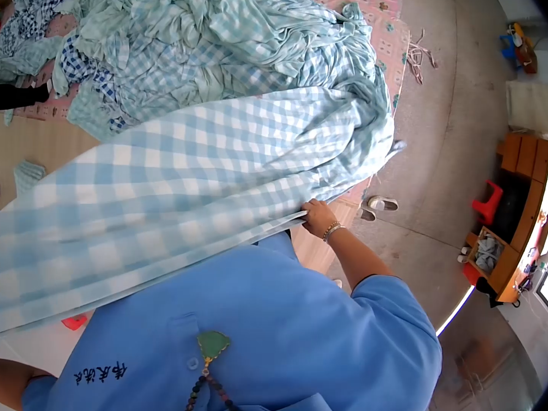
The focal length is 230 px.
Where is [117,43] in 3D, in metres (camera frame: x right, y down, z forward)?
(-0.766, -0.849, 0.770)

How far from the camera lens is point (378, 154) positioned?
112.7cm

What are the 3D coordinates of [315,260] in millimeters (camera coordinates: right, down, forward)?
(264, 346, 1428)

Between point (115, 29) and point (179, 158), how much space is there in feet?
3.608

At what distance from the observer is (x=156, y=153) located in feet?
1.264

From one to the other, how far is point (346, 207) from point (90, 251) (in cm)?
128.9

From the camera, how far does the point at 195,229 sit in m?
0.330

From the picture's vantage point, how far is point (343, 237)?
0.507m

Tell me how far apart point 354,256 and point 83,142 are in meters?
1.861

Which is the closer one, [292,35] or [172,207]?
[172,207]

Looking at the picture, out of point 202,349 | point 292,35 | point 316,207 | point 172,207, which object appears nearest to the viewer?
point 202,349

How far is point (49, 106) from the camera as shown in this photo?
1.040 meters

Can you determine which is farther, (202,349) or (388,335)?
(388,335)

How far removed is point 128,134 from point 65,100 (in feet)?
5.249

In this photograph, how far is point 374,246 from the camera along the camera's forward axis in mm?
1686

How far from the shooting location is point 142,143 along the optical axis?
0.354m

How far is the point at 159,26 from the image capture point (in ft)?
2.360

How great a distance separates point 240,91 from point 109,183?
0.947 m

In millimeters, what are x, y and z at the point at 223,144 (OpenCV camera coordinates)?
(-126, -157, 570)

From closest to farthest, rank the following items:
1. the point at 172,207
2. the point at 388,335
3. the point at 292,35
1. the point at 388,335
2. the point at 172,207
3. the point at 292,35

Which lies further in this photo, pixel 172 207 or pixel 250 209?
pixel 250 209

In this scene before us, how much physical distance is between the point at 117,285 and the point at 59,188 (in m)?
0.167

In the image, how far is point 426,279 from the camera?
1.807m
